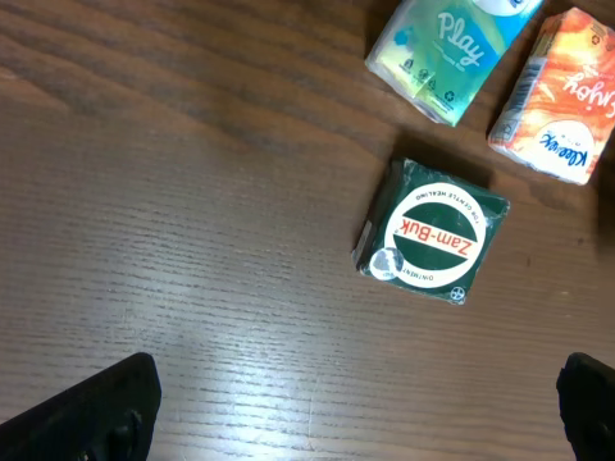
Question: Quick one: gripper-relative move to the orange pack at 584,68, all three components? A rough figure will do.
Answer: right by 11 centimetres; up by 6 centimetres; forward by 15 centimetres

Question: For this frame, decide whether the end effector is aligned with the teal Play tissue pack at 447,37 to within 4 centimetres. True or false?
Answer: false

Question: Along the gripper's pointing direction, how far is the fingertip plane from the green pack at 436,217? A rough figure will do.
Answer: 12 centimetres

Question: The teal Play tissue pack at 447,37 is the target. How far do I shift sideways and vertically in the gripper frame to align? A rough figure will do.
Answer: right by 4 centimetres; up by 7 centimetres

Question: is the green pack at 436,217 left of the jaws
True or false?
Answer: false

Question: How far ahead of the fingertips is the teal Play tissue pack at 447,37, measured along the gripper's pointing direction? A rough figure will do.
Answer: 13 centimetres

